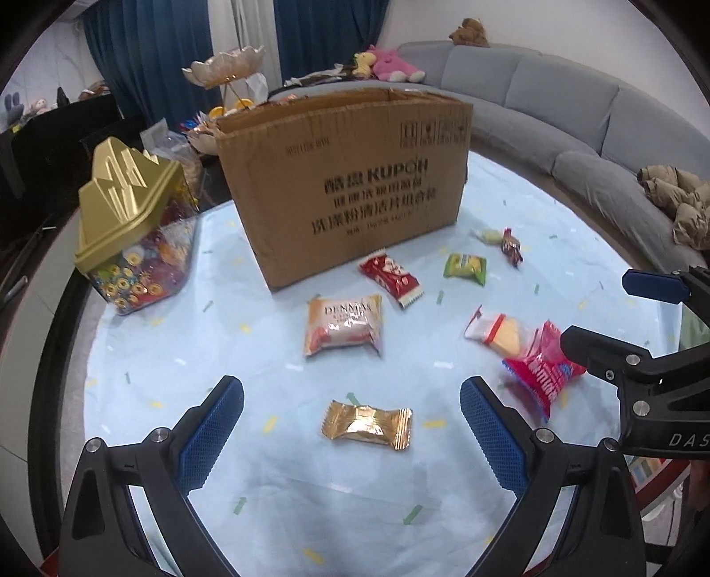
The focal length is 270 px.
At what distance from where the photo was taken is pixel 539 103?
3.130 feet

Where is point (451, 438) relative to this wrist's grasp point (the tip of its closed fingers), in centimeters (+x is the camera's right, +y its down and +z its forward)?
(6.7, 5.7, 2.6)

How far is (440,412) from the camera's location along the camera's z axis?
17.0 centimetres

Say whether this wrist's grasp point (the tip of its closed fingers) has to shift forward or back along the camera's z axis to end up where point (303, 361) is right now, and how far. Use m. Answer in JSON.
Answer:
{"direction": "forward", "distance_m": 0.074}

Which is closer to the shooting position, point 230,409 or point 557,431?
point 230,409

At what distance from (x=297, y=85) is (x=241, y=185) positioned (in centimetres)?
215.1

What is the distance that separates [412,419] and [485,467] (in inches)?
2.50

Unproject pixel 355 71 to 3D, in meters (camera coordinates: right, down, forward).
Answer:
(0.034, -1.990, 1.741)

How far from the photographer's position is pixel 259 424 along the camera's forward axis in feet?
0.565

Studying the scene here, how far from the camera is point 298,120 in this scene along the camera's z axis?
5.98 inches

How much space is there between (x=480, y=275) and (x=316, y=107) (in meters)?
0.266

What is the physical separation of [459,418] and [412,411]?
0.112 feet

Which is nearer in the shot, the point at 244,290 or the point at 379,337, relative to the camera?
the point at 379,337

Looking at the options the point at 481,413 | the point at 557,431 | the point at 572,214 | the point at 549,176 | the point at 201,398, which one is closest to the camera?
the point at 481,413

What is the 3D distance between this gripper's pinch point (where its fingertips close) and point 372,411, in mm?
56

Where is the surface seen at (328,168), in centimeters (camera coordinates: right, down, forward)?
(-1.8, -10.1, 18.9)

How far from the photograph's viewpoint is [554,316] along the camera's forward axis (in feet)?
0.689

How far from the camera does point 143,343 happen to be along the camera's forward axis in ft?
0.728

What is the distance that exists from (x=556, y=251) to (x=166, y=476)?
1.284ft

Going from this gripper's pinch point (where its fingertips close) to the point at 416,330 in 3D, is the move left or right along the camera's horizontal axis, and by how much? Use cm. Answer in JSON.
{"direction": "right", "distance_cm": 5.3}

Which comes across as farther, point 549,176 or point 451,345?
point 549,176

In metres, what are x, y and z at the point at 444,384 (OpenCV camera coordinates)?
(0.068, 0.060, 0.184)

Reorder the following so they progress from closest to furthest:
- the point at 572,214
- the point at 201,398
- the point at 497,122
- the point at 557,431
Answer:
the point at 557,431 → the point at 201,398 → the point at 572,214 → the point at 497,122

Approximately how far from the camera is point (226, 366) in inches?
8.05

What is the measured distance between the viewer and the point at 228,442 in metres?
0.163

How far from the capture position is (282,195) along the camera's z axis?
187 millimetres

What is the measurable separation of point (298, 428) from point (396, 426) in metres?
0.066
